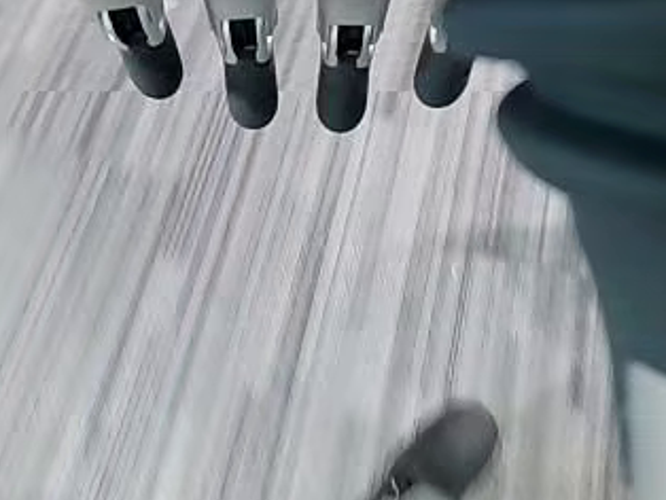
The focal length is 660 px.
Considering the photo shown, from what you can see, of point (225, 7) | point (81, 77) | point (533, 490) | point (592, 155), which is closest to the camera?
point (592, 155)

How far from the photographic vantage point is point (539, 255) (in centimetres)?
64.1

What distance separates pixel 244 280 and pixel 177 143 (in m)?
0.167

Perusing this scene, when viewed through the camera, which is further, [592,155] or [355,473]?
[355,473]

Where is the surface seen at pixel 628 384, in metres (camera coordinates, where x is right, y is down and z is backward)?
(0.037, 0.017, -0.086)

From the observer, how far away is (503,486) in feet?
1.902

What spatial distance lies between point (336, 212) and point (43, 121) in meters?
0.321

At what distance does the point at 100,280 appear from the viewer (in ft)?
2.052

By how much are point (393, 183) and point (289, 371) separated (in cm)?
21.5

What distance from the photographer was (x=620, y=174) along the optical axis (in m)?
0.064

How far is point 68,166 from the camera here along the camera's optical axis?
2.175 feet

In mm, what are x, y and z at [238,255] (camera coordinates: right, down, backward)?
(-92, 4, -643)

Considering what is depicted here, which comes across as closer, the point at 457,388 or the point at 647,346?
the point at 647,346

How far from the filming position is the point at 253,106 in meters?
0.174

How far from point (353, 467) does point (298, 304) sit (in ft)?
0.494

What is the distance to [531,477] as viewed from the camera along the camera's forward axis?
1.908 ft

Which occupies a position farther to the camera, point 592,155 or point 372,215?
point 372,215

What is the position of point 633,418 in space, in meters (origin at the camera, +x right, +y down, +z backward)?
(0.039, 0.022, -0.090)

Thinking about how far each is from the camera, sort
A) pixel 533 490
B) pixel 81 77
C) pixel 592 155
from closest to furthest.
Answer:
pixel 592 155 < pixel 533 490 < pixel 81 77

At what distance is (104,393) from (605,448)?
1.427 ft

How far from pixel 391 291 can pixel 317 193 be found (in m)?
0.123

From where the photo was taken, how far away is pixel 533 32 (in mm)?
61

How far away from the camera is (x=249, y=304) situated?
0.628 meters
